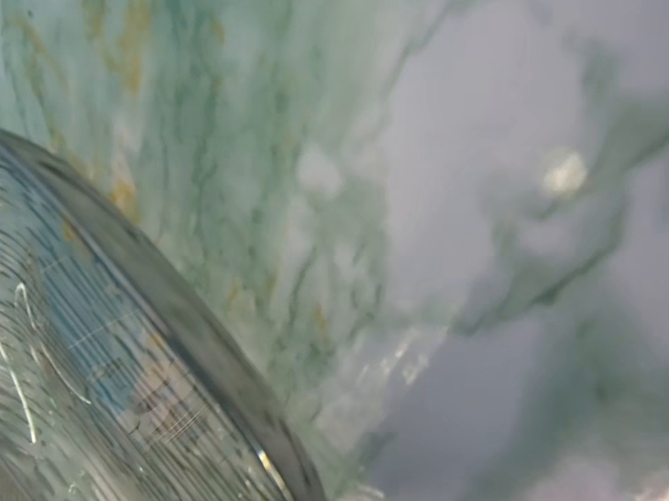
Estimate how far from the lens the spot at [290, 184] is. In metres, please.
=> 0.078 metres
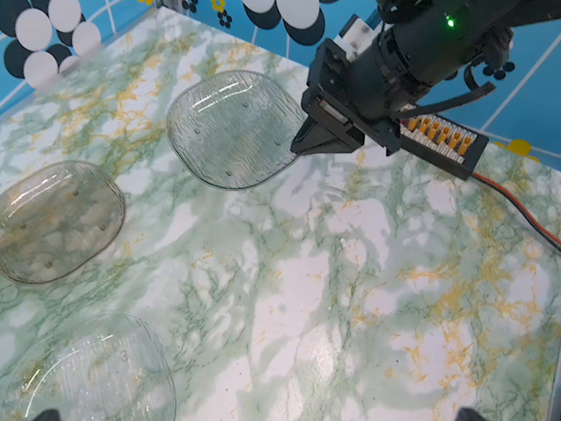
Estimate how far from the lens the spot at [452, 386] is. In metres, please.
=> 0.381 metres
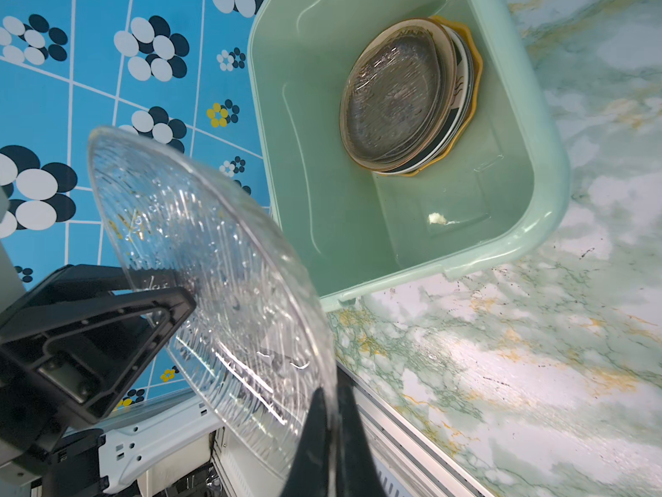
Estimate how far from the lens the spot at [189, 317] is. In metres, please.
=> 0.160 metres
